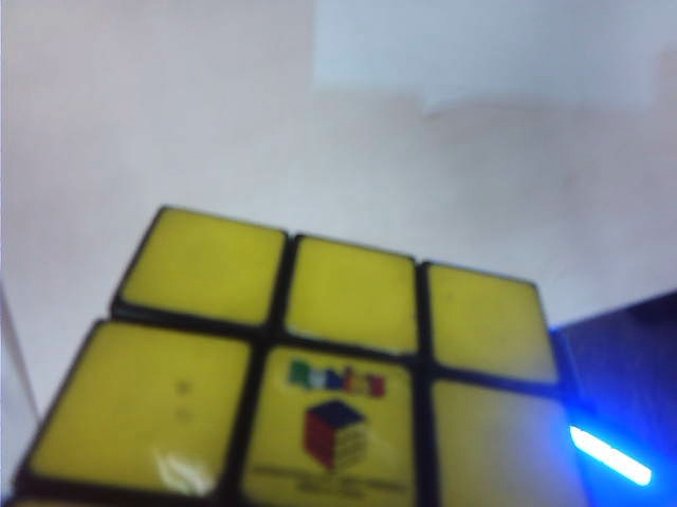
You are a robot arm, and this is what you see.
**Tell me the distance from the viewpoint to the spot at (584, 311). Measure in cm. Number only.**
30.3

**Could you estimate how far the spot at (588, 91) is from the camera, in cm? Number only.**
29.8

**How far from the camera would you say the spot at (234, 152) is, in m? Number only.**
0.282

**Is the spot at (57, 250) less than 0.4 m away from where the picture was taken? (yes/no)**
Yes

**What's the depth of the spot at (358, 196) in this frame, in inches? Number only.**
11.4

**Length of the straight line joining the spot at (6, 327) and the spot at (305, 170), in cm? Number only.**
19.3

